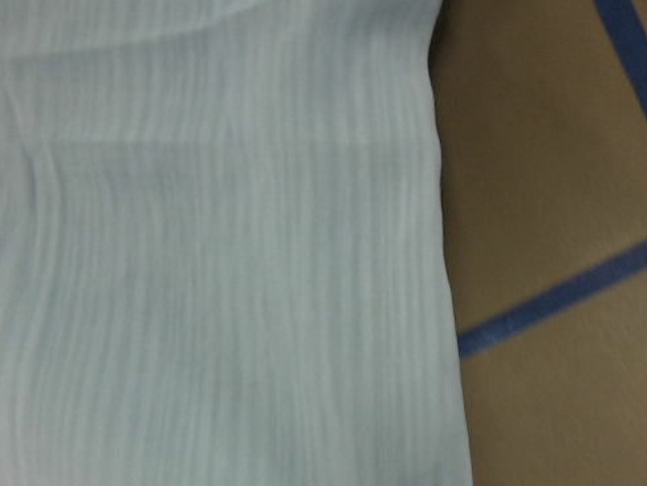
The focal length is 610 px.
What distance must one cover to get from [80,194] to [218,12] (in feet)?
0.252

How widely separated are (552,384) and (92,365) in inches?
6.39

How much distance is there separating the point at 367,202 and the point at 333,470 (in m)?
0.085

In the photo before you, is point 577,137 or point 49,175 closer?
point 577,137

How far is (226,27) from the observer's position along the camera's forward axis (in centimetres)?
19.5

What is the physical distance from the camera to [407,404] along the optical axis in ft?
0.614

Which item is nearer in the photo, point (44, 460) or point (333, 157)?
point (333, 157)

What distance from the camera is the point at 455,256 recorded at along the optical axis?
207 millimetres

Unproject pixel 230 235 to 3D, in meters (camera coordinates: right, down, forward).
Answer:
(-0.031, -0.002, 0.207)

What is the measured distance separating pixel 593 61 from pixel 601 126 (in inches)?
0.79

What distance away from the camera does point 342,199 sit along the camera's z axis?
7.71 inches

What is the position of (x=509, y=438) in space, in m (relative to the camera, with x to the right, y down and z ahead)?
(0.069, 0.072, 0.221)

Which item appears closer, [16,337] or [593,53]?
[593,53]

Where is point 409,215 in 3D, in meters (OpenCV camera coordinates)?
(0.027, -0.009, 0.194)

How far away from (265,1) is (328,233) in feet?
0.238

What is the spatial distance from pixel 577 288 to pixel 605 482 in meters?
0.079

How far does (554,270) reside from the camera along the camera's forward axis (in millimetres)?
204

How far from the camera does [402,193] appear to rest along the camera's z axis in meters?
0.194

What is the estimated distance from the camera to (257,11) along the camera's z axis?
0.627 feet

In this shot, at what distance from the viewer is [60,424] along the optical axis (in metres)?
0.216

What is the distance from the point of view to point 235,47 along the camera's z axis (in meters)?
0.195
